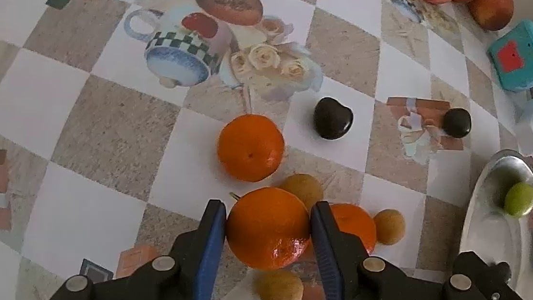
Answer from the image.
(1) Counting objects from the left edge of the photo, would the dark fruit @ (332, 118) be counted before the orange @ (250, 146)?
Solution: no
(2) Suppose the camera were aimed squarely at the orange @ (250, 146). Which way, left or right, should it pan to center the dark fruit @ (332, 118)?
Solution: right
